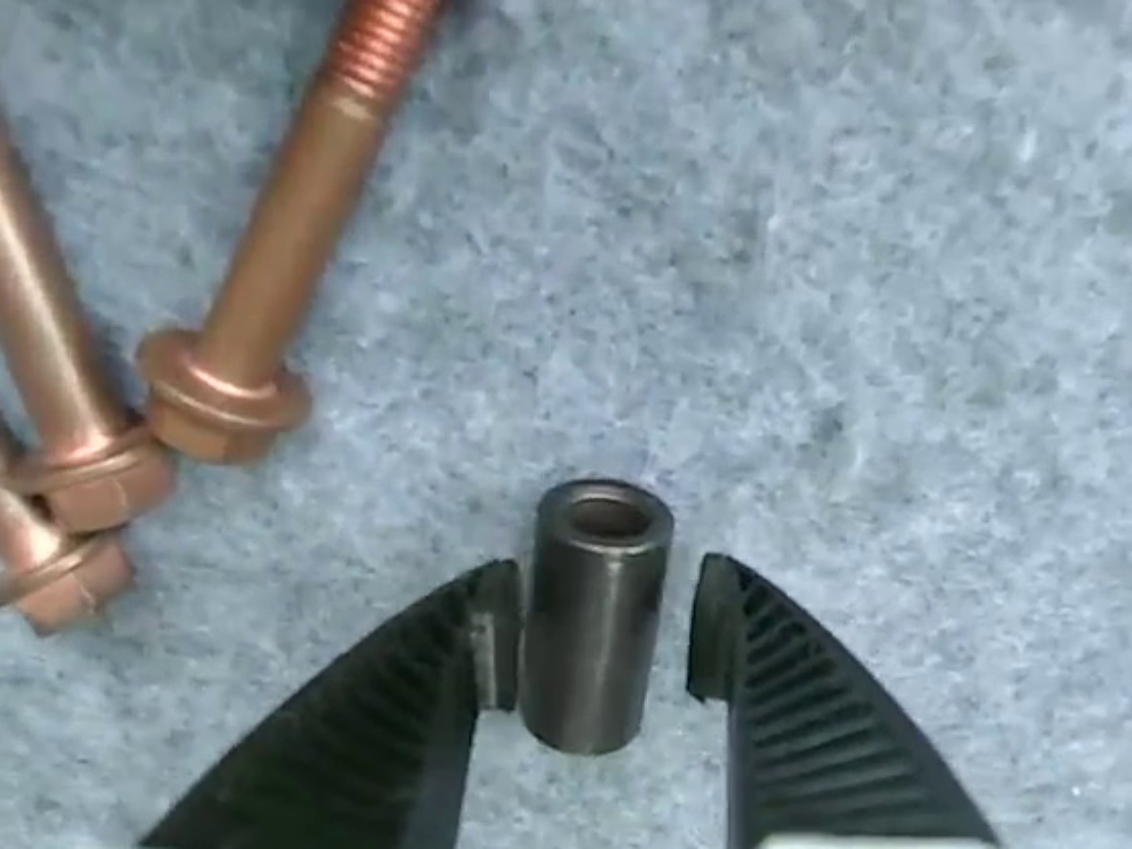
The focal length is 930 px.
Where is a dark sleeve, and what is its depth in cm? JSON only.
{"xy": [598, 662], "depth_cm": 11.2}
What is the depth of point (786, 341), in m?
0.118
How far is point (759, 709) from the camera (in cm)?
9.5
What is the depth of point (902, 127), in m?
0.108
